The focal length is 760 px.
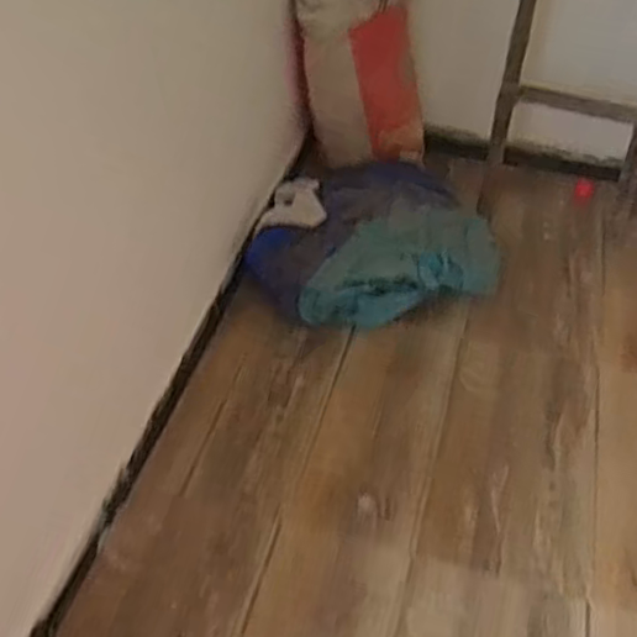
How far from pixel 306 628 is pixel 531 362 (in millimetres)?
759

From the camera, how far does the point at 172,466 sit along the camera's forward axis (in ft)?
5.01

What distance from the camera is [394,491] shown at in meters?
1.49

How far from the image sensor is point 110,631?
1.30 metres

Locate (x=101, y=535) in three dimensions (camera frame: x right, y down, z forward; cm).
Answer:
(-38.7, 38.7, 140.3)

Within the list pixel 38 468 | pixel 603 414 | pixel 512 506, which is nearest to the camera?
pixel 38 468

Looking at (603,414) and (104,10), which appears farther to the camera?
(603,414)

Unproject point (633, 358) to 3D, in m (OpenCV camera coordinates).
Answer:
(0.713, 0.090, 1.693)

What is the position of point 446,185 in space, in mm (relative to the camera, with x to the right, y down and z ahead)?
(355, -369, 2084)

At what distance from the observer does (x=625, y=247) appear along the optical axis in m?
1.92

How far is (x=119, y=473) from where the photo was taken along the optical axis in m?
1.40

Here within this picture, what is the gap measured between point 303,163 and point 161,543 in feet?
3.66

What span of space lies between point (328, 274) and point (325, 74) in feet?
1.79

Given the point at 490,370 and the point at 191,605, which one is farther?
the point at 490,370

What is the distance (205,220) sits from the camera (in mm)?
1671

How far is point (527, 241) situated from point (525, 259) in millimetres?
71

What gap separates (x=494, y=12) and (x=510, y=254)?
676 millimetres

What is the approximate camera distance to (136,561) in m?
1.39

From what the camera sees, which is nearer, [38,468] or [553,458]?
[38,468]

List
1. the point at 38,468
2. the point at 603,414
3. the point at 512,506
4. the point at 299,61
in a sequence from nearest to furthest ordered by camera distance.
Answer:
the point at 38,468 → the point at 512,506 → the point at 603,414 → the point at 299,61

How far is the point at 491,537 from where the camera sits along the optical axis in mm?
1409

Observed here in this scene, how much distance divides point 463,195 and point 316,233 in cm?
54.5

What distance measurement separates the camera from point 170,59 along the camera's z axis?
59.48 inches
